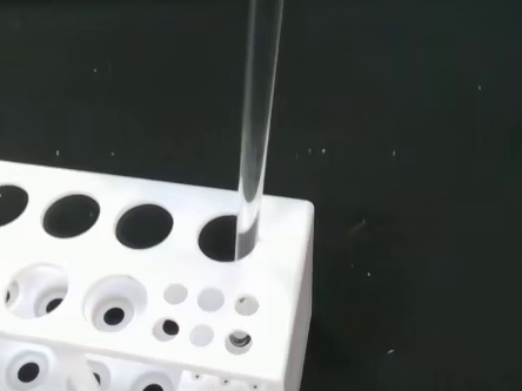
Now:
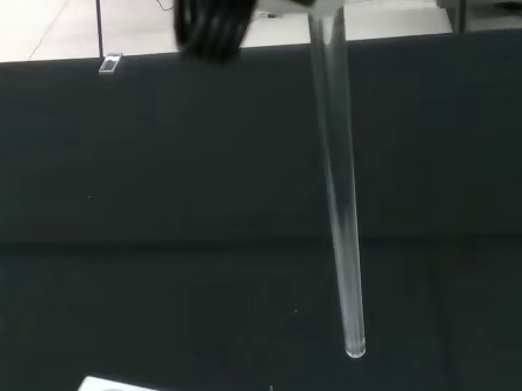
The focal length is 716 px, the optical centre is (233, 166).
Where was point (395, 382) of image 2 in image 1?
[200, 139]
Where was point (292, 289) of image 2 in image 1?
[93, 48]
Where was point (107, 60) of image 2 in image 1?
out of view
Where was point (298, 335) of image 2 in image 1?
[95, 96]
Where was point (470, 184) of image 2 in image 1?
out of view
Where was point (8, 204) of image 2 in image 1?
out of view
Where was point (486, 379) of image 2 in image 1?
[299, 130]
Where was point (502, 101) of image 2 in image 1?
out of view
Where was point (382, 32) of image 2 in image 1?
out of view
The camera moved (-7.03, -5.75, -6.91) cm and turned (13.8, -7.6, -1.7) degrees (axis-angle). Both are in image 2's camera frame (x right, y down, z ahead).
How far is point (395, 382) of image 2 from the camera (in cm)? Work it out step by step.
Same point in image 1: (200, 139)
Lens distortion: small
With the camera's turn undone = (200, 139) rotated by (-13.8, 7.6, 1.7) degrees = (294, 314)
Disparity in x = 294 - 395 = -101 px
Pixels from centre = 294 - 233 = 61 px
Depth = (focal length * move right - pixels from centre * move ahead) / disparity = (716 * (-7.03) - 61 * (-6.91)) / (-101) = (-5033.48 - (-421.51)) / (-101) = -4611.97 / (-101) = 45.7 cm
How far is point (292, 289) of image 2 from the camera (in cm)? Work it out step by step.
Same point in image 1: (93, 48)
Lens distortion: small
With the camera's turn undone = (93, 48) rotated by (-13.8, 7.6, 1.7) degrees = (192, 220)
Disparity in x = 192 - 292 = -100 px
Pixels from centre = 192 - 233 = -41 px
Depth = (focal length * move right - pixels from centre * move ahead) / disparity = (716 * (-7.03) - (-41) * (-6.91)) / (-100) = (-5033.48 - 283.31) / (-100) = -5316.79 / (-100) = 53.2 cm
